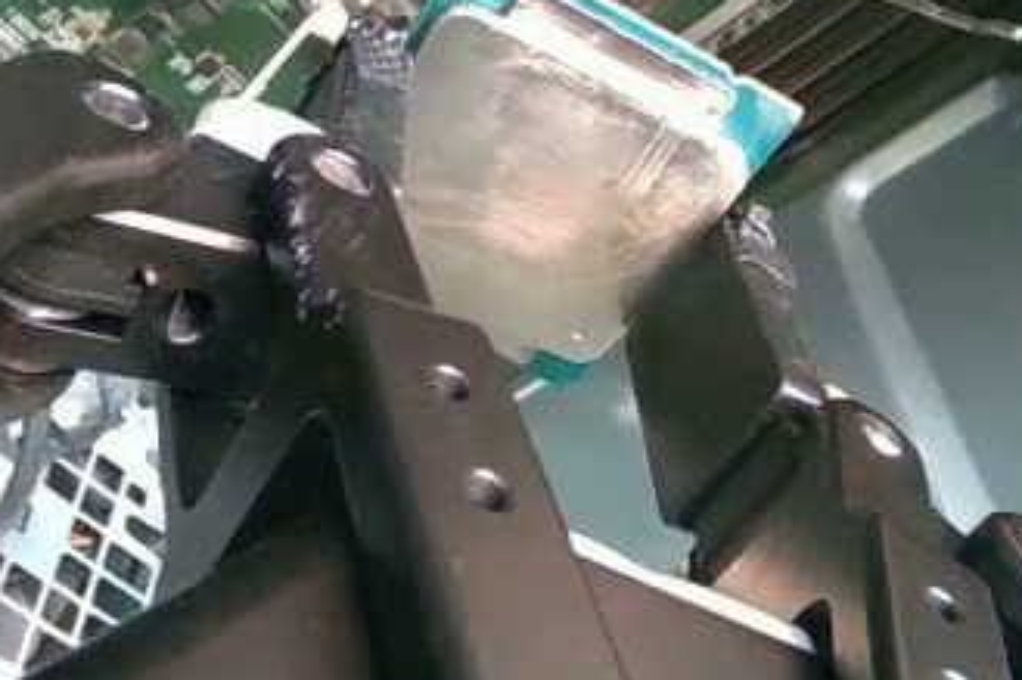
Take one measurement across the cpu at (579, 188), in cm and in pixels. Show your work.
Actual size ≈ 3.9 cm
Edge pixels: (408, 93), (684, 247)
Apparent size = √((684 - 408)² + (247 - 93)²) = 316 px
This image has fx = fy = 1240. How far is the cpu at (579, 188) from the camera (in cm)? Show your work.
Distance = focal length × actual size / apparent size = 1240 × 3.9 / 316 = 15.3 cm
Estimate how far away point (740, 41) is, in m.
0.293
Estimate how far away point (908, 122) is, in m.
0.306
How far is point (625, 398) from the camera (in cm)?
32.3
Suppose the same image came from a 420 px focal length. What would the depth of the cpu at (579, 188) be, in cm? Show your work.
Distance = focal length × actual size / apparent size = 420 × 3.9 / 316 = 5.2 cm
